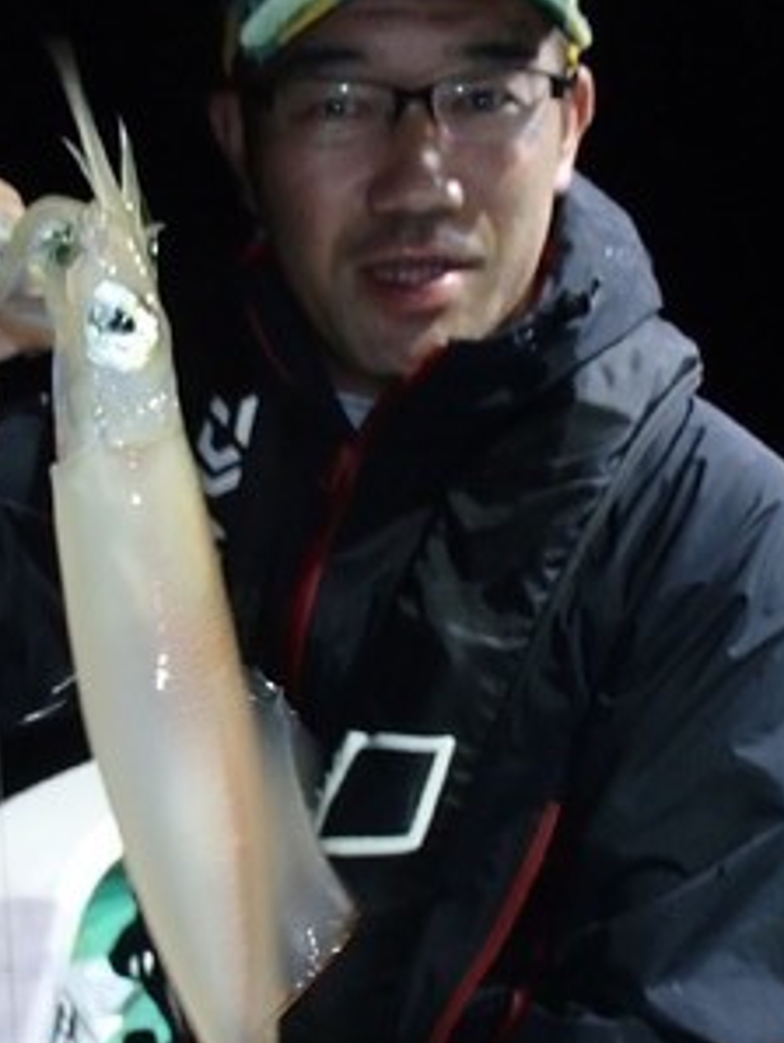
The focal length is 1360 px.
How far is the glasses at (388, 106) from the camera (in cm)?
65.5
